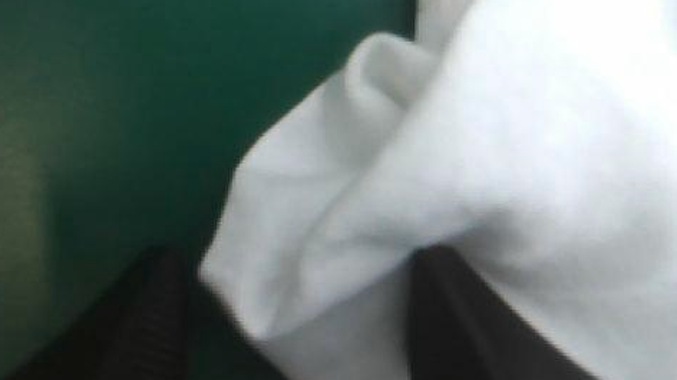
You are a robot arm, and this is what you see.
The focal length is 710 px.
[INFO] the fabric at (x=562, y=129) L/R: Right.
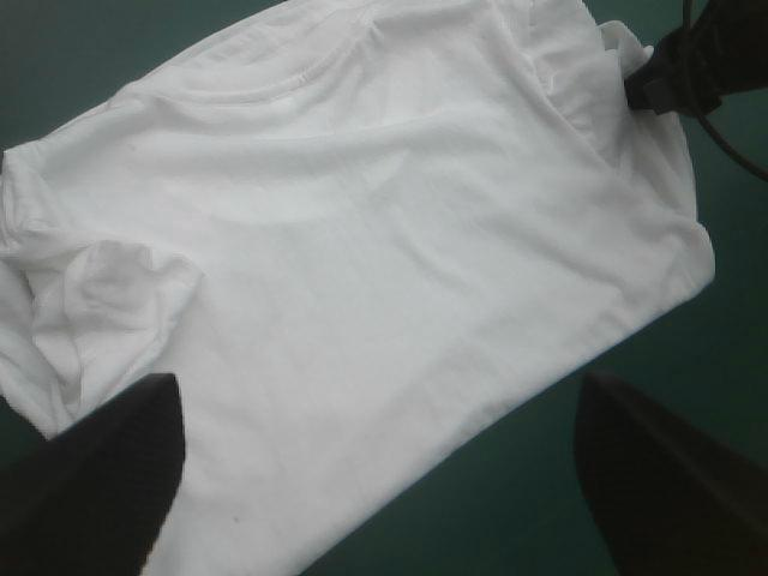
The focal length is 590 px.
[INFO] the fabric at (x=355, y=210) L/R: Left.
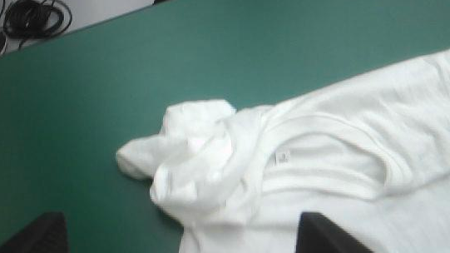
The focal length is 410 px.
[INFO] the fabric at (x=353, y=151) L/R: Right.
